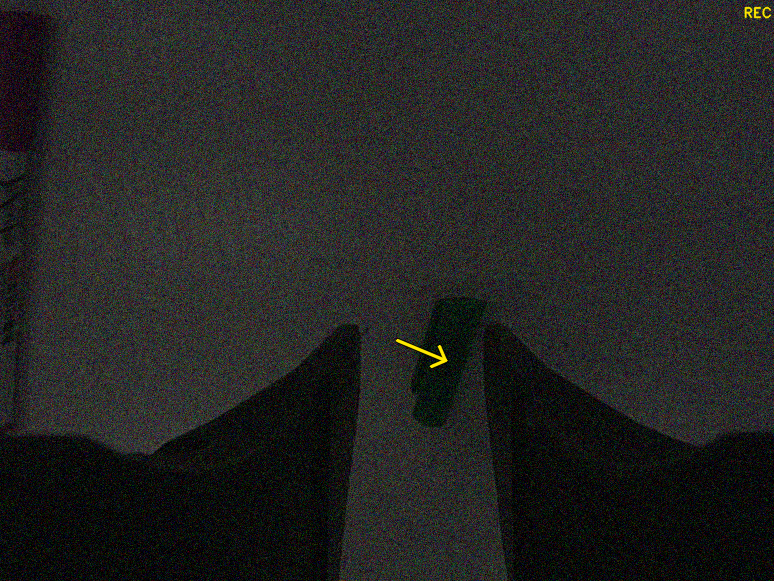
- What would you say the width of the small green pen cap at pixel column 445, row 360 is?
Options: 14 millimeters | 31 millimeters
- 14 millimeters
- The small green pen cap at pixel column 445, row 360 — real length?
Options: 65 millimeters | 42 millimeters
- 42 millimeters
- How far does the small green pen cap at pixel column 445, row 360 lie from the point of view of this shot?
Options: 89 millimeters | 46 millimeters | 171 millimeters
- 171 millimeters
